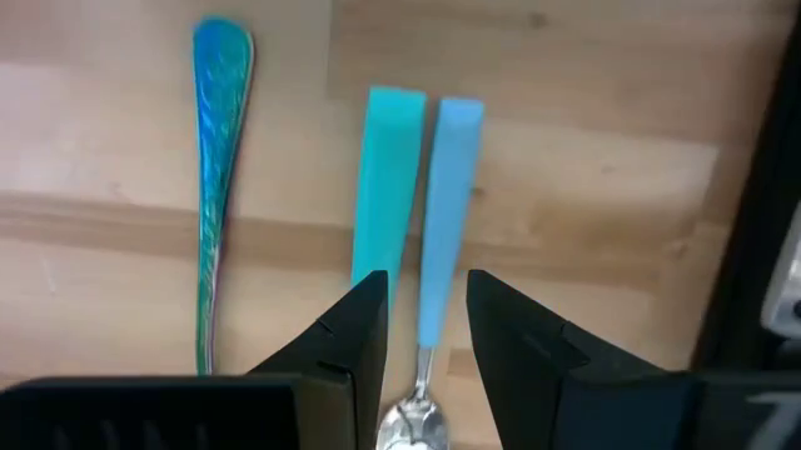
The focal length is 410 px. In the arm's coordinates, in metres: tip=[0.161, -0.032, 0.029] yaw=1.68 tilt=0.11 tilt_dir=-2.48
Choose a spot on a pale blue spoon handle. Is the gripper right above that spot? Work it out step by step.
Pale blue spoon handle: at (441, 214)
Spot straight below the gripper: (436, 249)
Gap right in the picture ~ 0.001 m
Gap up in the picture ~ 0.013 m
Picture right, in the arm's axes = (cos(yaw), sin(yaw)) = (cos(1.68), sin(1.68)) = (-0.109, 0.994)
Picture up, in the arm's axes = (-sin(yaw), cos(yaw)) = (-0.994, -0.109)
Move = gap right * picture right + gap up * picture up = 0.001 * (-0.109, 0.994) + 0.013 * (-0.994, -0.109) = (-0.013, 0.000) m
New position = tip + move = (0.161, -0.032) + (-0.013, 0.000) = (0.148, -0.032) m
Distance to move = sqrt((-0.013)**2 + 0.000**2) = 0.013 m
Lined up (within 0.02 m)? 0.013 < 0.02, so yes
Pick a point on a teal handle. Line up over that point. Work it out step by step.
Teal handle: at (391, 188)
Spot straight below the gripper: (436, 249)
Gap right in the picture ~ -0.016 m
Gap up in the picture ~ 0.022 m
Picture right, in the arm's axes = (cos(yaw), sin(yaw)) = (cos(1.68), sin(1.68)) = (-0.109, 0.994)
Picture up, in the arm's axes = (-sin(yaw), cos(yaw)) = (-0.994, -0.109)
Move = gap right * picture right + gap up * picture up = -0.016 * (-0.109, 0.994) + 0.022 * (-0.994, -0.109) = (-0.020, -0.018) m
New position = tip + move = (0.161, -0.032) + (-0.020, -0.018) = (0.141, -0.050) m
Distance to move = sqrt((-0.020)**2 + (-0.018)**2) = 0.027 m
Already lined up (within 0.02 m)? 0.027 >= 0.02, so no
